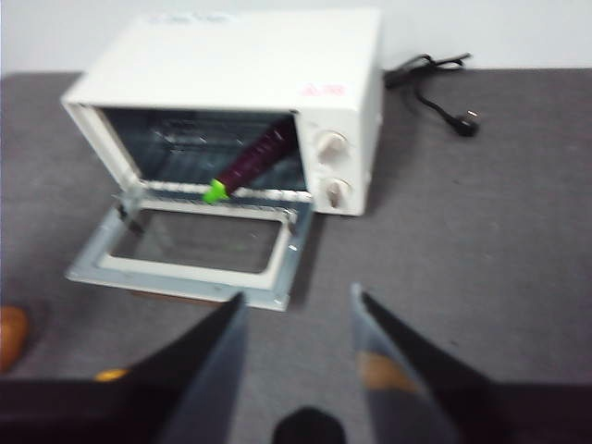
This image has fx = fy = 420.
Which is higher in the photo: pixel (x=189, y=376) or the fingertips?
In the photo, the fingertips appear higher than pixel (x=189, y=376).

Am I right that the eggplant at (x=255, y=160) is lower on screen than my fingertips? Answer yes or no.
No.

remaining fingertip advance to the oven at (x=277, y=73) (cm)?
Roughly 38.3 cm ahead of the tips.

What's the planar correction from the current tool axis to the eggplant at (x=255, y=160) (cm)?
It's 5.9 cm left and 4.7 cm down in the gripper's frame.

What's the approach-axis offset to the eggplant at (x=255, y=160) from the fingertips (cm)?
Approximately 40.3 cm.

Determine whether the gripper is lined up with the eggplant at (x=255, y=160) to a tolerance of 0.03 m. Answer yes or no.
No

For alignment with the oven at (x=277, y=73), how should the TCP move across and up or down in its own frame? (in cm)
The sideways and vertical offset from the gripper's axis to the oven at (x=277, y=73) is 2.8 cm left and 5.7 cm up.

